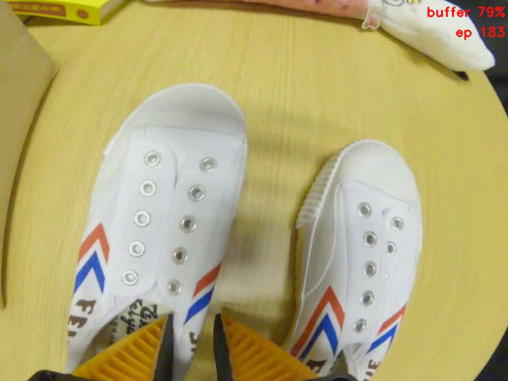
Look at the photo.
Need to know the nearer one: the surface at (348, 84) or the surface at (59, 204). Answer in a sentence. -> Checking the surface at (348, 84) against the surface at (59, 204), the one with less depth is the surface at (59, 204).
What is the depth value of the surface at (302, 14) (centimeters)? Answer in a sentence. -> The surface at (302, 14) lies at roughly 26.1 cm from the camera.
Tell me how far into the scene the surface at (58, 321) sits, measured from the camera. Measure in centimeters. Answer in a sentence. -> As far as I can tell, the surface at (58, 321) is 12.4 cm from the camera.
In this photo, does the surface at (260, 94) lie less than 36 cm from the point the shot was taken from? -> Yes
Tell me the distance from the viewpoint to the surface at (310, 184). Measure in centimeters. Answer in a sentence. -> The distance between the lens and the surface at (310, 184) is 18.3 cm.
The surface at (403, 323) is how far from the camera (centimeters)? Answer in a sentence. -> The picture puts the surface at (403, 323) at a depth of 15.9 cm.
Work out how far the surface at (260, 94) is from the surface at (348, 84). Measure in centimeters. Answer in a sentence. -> The straight-line distance between the surface at (260, 94) and the surface at (348, 84) is 9.3 cm.
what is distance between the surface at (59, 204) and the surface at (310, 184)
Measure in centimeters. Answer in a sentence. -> The 3D distance between the surface at (59, 204) and the surface at (310, 184) comes to 17.5 cm.
